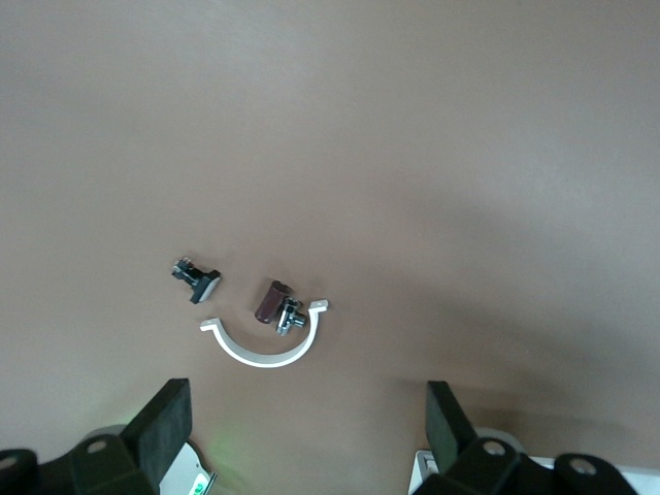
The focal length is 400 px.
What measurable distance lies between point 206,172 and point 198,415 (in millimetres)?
421

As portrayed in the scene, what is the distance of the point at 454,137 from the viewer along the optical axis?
525 mm

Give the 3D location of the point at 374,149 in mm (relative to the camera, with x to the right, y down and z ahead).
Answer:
(56, -137, 534)

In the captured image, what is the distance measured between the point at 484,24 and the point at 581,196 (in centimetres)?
26.2

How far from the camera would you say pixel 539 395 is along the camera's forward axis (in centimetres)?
65.1

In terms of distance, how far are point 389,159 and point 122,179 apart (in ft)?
1.231

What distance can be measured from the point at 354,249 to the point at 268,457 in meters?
0.425

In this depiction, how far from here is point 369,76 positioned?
50.5cm

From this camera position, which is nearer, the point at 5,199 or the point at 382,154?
the point at 382,154

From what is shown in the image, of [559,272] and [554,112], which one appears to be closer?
[554,112]

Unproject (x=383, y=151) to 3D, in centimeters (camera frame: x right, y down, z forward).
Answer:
(6.7, -13.5, 53.4)

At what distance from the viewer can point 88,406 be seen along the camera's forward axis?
696mm

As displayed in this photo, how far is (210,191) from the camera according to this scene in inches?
22.12

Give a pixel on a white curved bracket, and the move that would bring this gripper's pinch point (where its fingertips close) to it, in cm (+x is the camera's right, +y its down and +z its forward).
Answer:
(266, 361), offset (-9.5, 11.1, 46.9)

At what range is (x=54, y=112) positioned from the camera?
53.5 cm

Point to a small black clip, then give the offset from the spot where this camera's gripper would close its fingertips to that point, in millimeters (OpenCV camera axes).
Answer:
(197,279), offset (-189, -21, 423)

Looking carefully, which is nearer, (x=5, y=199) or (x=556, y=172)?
(x=556, y=172)

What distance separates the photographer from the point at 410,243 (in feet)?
1.887

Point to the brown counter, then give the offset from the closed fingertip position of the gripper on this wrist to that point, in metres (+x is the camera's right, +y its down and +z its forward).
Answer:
(413, 155), offset (0.117, -0.192, 0.370)

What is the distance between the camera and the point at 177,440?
5.46 inches
